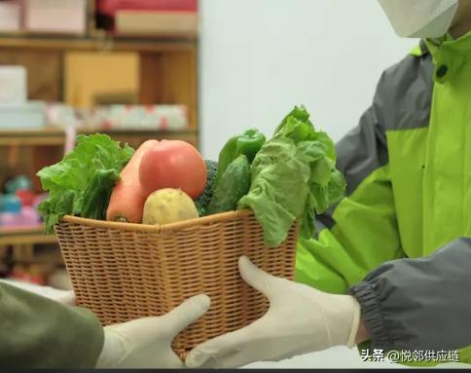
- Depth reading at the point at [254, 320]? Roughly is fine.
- roughly 1.6 m
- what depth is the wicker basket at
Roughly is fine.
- roughly 1.5 m
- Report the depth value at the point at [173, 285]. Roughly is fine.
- roughly 1.5 m
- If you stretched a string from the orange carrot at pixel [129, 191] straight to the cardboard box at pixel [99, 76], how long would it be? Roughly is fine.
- roughly 2.4 m
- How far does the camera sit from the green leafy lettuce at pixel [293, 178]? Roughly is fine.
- roughly 1.5 m
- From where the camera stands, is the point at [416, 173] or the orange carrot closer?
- the orange carrot
